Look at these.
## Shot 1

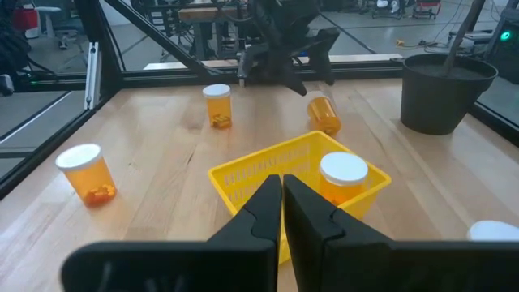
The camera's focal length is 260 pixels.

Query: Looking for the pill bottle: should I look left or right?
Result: left
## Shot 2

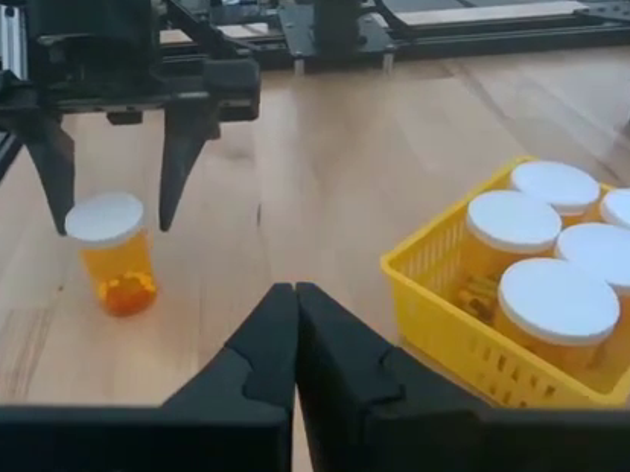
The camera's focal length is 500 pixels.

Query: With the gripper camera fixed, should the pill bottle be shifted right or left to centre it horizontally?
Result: right
